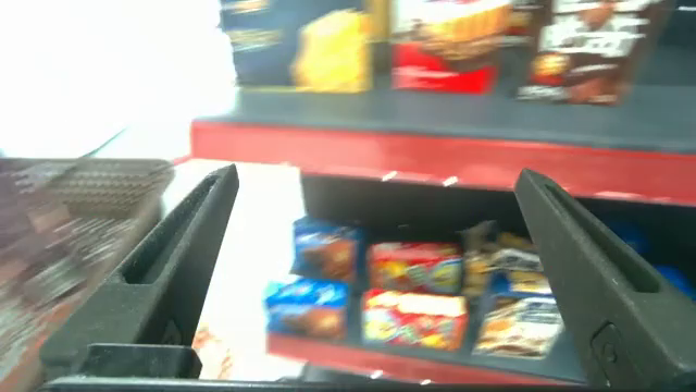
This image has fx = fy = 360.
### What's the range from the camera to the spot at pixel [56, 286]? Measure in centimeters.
Roughly 34.5 cm

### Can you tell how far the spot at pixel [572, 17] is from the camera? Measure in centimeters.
Roughly 30.2 cm

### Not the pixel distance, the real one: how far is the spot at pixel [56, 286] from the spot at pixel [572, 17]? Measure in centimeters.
Roughly 53.6 cm

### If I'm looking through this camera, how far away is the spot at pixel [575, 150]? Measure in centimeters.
Roughly 29.2 cm

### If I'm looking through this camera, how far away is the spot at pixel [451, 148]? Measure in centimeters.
Roughly 31.2 cm

